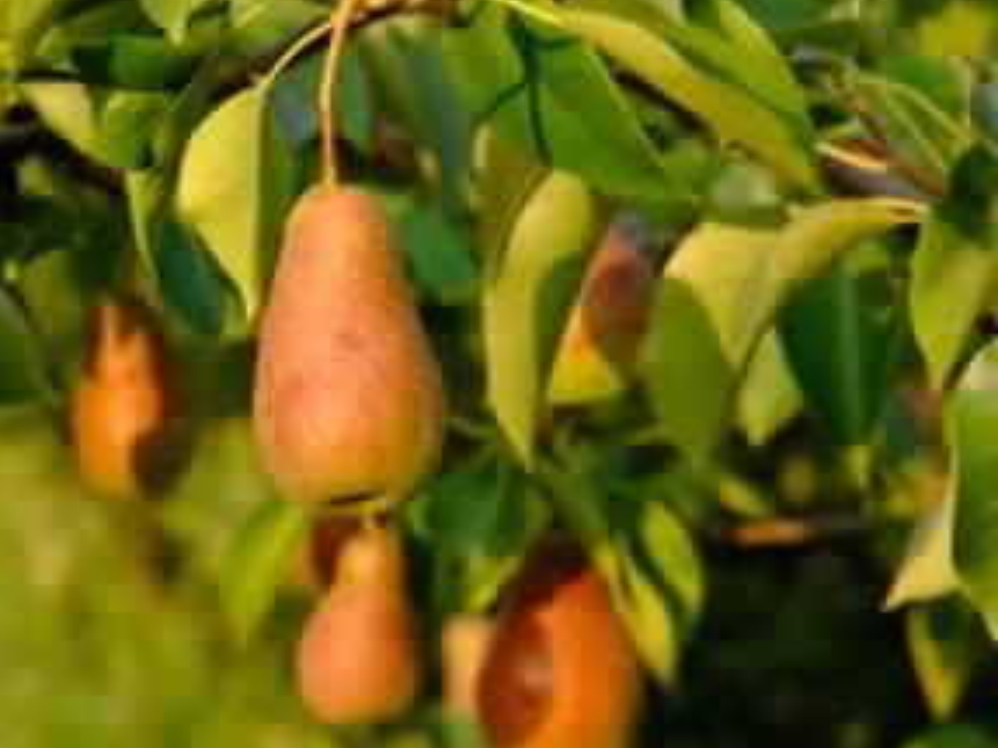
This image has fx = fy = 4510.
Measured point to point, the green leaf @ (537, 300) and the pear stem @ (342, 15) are 0.7 ft apart.
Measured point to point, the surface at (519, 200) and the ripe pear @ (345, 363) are 0.6 ft apart.
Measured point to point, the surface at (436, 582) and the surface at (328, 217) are 1.6 ft apart.
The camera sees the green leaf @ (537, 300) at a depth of 4.6 ft.
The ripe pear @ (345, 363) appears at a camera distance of 4.0 ft.
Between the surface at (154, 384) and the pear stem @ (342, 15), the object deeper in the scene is the surface at (154, 384).
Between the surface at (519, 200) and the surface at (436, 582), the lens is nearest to the surface at (519, 200).
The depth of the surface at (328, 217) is 4.1 ft.
